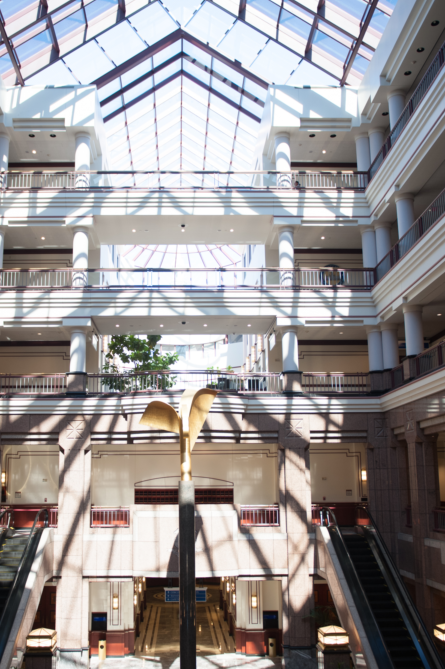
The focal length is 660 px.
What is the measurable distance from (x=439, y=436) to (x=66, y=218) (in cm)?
1734

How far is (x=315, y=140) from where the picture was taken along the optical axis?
29.1 meters

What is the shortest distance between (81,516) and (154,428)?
5.24m

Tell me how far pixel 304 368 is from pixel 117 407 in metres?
9.66

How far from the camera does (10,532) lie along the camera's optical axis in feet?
70.6

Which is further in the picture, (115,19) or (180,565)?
(115,19)

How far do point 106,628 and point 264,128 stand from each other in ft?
71.9

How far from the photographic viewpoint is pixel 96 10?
2640cm

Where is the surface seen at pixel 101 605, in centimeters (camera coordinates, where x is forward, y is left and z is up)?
(2496, 474, -1060)

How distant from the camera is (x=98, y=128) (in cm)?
2875

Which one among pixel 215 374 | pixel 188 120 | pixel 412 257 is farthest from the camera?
pixel 188 120

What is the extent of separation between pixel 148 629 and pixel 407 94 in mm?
24080

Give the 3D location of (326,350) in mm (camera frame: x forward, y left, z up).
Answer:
(29576, -4644, -741)

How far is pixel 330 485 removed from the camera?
1128 inches

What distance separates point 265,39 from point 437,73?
11.4 meters

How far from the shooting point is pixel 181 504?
15.5 metres

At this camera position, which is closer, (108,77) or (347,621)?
(347,621)

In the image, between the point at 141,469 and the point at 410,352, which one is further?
the point at 141,469

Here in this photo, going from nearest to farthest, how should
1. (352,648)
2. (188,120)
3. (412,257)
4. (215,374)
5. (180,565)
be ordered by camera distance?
(180,565) → (352,648) → (412,257) → (215,374) → (188,120)

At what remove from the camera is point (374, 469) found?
78.2 feet

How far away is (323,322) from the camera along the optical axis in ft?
84.9

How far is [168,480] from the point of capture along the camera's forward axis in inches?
1098

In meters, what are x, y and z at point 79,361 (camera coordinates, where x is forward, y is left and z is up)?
(24.51, 5.38, -1.01)
